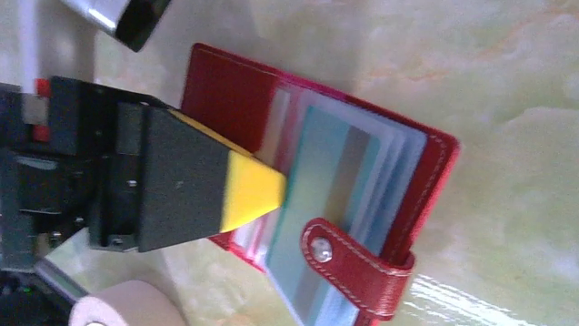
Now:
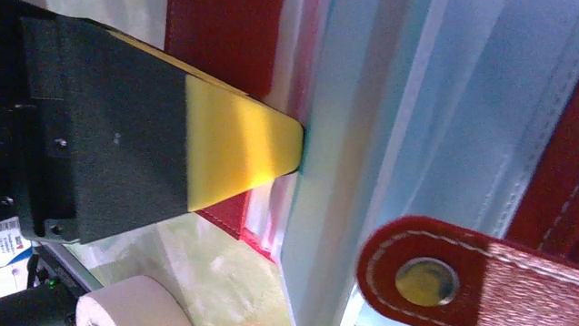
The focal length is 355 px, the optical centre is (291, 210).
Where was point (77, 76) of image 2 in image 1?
[164, 143]
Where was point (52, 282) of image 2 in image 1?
[27, 290]
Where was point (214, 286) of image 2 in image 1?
[210, 286]
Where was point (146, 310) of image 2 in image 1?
[147, 308]
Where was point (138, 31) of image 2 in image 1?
[155, 83]
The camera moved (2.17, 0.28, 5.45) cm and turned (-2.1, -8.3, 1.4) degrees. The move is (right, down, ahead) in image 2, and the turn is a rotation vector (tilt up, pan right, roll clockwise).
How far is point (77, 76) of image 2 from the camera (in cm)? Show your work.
Same point in image 1: (164, 143)
Lens distortion: small
Without the rotation = (164, 143) rotated by (2.1, 8.3, -1.4) degrees = (217, 135)
Shift in x = 217 - 77 = 140 px
Pixels from centre = 217 - 291 = -74 px
Depth = (focal length * move right - pixels from centre * move ahead) / shift = (355 * 2.17 - (-74) * 5.45) / 140 = (770.35 - (-403.3)) / 140 = 1173.65 / 140 = 8.4 cm
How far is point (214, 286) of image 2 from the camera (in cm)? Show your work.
Same point in image 1: (210, 286)
Lens distortion: small
Without the rotation = (210, 286) rotated by (2.1, 8.3, -1.4) degrees = (265, 272)
Shift in x = 265 - 214 = 51 px
Pixels from centre = 265 - 291 = -26 px
Depth = (focal length * move right - pixels from centre * move ahead) / shift = (355 * 2.17 - (-26) * 5.45) / 51 = (770.35 - (-141.7)) / 51 = 912.05 / 51 = 17.9 cm
